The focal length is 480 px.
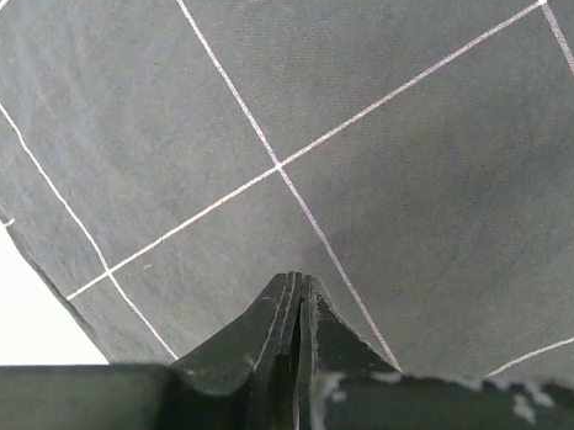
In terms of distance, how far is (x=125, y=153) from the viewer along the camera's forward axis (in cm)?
17.5

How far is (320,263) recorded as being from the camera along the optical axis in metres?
0.163

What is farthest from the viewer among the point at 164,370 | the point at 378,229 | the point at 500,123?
the point at 378,229

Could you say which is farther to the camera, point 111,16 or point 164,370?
point 111,16

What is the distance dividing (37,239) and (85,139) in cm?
5.6

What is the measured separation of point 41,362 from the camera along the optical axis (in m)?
0.230

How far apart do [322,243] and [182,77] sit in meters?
0.070

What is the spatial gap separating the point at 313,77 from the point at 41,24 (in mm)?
96

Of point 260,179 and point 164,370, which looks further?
point 260,179

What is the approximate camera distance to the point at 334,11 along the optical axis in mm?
137

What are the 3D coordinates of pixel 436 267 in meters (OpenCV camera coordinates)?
(0.047, 0.017, 0.150)

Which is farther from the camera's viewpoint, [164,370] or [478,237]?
[478,237]

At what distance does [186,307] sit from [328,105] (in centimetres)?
9.7

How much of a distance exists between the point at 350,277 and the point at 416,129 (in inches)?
2.07

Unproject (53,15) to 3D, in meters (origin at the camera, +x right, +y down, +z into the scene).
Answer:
(-0.077, -0.066, 0.166)

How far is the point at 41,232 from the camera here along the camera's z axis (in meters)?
0.204

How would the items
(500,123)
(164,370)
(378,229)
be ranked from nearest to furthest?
(164,370) → (500,123) → (378,229)

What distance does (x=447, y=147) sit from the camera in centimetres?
13.8

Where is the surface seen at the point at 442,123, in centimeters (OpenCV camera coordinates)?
(4.4, -2.6, 13.7)

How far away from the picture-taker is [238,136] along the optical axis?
0.158 meters

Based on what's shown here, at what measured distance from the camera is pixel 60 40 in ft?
0.550

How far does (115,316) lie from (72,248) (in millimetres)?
33

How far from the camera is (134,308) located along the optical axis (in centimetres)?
20.0
